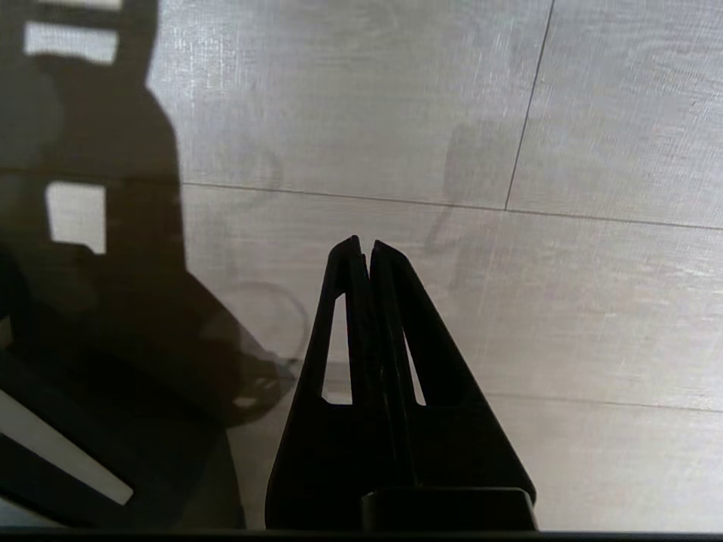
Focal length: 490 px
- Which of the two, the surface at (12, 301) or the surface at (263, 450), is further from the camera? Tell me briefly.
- The surface at (263, 450), I'd say.
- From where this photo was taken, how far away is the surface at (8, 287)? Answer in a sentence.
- The camera is 42.7 centimetres from the surface at (8, 287).
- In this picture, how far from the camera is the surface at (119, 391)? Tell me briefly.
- Looks like 50.2 centimetres.
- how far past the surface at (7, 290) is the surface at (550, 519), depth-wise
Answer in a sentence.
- It's 15.0 centimetres deeper.
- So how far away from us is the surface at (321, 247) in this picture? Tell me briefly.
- 43.4 centimetres.
